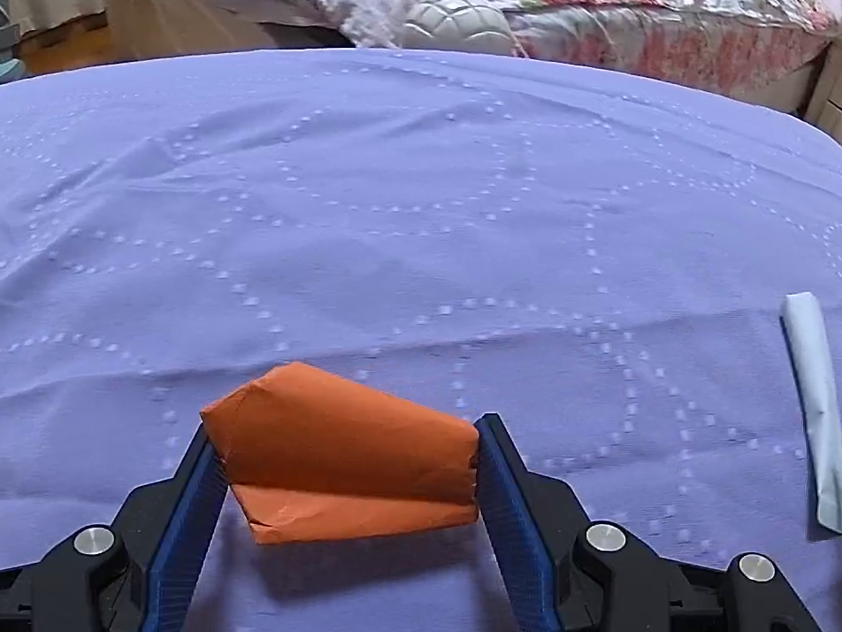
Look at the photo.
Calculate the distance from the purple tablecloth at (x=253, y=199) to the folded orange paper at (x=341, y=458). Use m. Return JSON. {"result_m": 0.134}
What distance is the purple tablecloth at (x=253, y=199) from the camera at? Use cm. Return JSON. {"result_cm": 21.3}
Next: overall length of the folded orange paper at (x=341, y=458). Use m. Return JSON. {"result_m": 0.054}
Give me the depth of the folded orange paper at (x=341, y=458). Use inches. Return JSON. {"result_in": 4.2}
